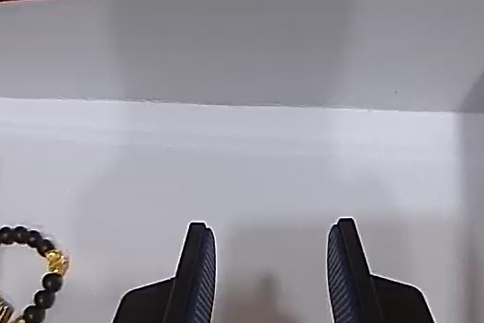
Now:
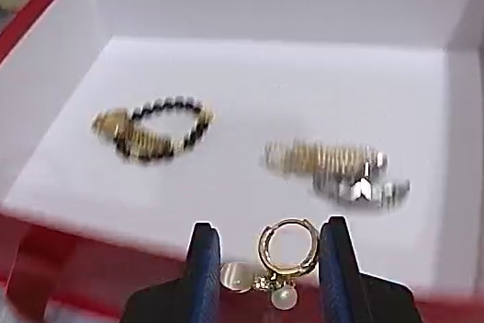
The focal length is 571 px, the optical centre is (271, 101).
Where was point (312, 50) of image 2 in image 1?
[228, 117]
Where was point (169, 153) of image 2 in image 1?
out of view
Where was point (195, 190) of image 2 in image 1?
out of view
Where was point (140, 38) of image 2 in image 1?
out of view
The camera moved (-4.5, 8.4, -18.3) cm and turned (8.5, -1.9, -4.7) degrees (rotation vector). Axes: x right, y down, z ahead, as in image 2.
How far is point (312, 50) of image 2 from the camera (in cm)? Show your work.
Same point in image 1: (228, 117)
Lens distortion: small
With the camera's turn undone = (228, 117) rotated by (-8.5, 1.9, 4.7) degrees = (242, 200)
Disparity in y = 200 − 50 = 150 px
Pixels from centre = 200 − 101 = 99 px
Depth = (focal length × move down − pixels from centre × move ahead) / disparity = (571 × 8.4 − 99 × (-18.3)) / 150 = (4796.4 − (-1811.7)) / 150 = 6608.1 / 150 = 44.1 cm
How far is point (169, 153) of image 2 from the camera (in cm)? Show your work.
Same point in image 1: out of view, so can't triangulate
Estimated depth ≈ 37.9 cm
